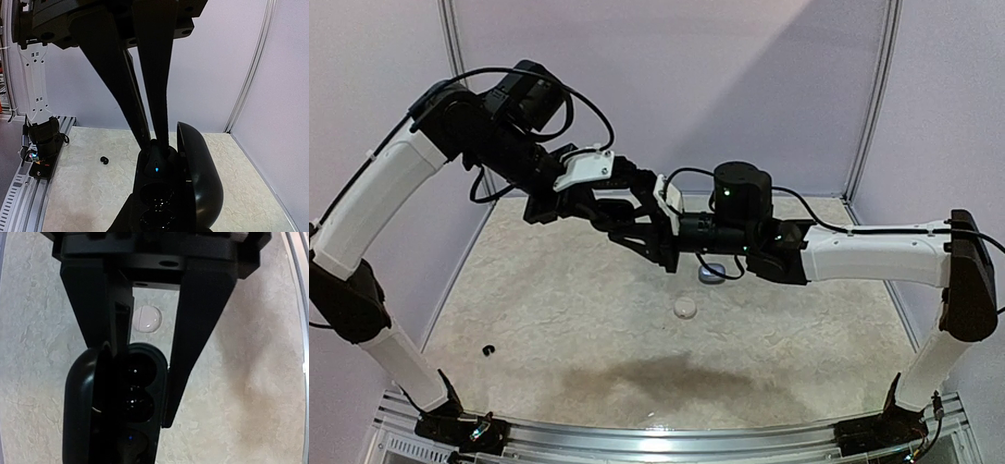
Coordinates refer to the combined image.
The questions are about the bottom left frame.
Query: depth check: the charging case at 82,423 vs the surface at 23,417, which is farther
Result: The surface at 23,417
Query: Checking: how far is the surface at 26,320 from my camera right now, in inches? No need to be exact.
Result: Roughly 20 in
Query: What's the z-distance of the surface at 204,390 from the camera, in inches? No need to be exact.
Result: Roughly 16 in
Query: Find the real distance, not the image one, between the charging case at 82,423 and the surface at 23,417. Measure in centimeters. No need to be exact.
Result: Roughly 53 cm
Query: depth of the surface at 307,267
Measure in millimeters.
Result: Roughly 362 mm
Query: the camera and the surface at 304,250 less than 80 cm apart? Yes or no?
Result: Yes
